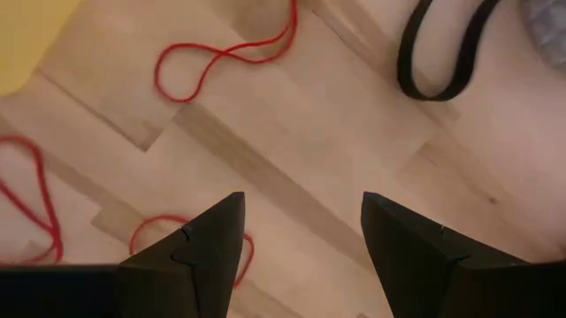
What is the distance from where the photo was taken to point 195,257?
6.1cm

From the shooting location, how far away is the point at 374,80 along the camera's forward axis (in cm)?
17.3

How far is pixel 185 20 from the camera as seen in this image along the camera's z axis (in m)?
0.157

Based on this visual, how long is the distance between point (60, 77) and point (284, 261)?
172 millimetres

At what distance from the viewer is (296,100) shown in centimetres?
17.2

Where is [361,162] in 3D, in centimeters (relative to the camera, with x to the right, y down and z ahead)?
(5.0, 0.3, 18.4)

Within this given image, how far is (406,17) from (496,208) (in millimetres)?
146

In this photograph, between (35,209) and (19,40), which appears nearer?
(19,40)

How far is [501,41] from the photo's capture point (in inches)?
6.90

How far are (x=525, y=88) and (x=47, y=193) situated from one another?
0.304 m

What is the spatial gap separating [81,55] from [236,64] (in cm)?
8.3

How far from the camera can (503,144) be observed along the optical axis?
0.191m

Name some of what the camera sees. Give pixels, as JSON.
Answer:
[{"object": "black band", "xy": [467, 56]}, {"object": "red band", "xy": [222, 53]}]

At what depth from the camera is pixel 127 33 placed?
0.507ft

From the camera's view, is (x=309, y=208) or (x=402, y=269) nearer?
(x=402, y=269)

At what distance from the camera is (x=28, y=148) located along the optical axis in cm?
16.4

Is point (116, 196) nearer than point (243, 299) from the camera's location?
Yes

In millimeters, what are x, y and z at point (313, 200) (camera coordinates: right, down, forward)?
(20, 27, 186)
